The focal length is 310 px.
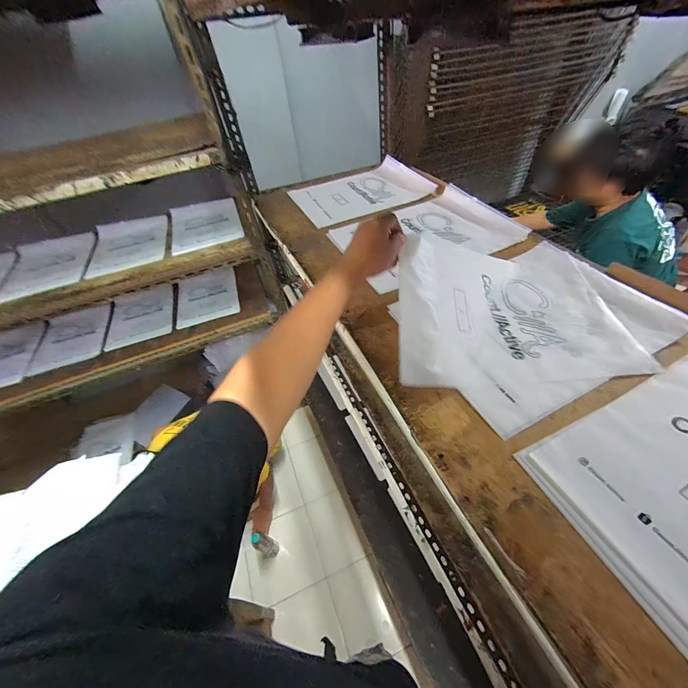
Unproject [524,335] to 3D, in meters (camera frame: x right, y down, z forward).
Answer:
(0.278, -0.013, 0.473)

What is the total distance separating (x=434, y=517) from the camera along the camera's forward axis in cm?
62.3

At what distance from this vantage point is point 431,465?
35.8 centimetres

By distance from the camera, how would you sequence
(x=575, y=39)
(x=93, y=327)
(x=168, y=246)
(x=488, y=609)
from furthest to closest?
(x=575, y=39) > (x=93, y=327) > (x=168, y=246) > (x=488, y=609)

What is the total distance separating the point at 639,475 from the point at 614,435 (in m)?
0.045

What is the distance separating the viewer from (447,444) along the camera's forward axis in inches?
14.82

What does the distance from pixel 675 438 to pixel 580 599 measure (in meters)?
0.220

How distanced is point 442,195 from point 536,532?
783 millimetres

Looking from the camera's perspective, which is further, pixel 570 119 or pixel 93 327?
pixel 570 119

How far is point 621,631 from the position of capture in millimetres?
258

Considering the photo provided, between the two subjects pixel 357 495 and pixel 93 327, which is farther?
pixel 93 327

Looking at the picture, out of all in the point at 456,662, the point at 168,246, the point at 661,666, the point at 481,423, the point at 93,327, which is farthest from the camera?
the point at 93,327

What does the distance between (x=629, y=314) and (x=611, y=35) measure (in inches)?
83.80

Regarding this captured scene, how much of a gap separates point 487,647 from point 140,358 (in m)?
1.403

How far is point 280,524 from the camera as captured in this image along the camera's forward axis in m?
1.442

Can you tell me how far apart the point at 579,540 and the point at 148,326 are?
1.629m

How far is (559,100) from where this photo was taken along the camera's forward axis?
1.849 metres

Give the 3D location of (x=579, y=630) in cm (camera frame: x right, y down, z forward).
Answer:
(20.0, 24.4, 26.1)

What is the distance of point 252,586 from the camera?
1.289 metres

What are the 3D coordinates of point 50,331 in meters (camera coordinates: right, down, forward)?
(-1.315, -0.057, 1.377)

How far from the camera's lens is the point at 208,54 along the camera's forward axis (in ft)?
2.564

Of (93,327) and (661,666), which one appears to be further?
(93,327)

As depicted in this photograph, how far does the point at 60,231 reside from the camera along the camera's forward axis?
1.374m
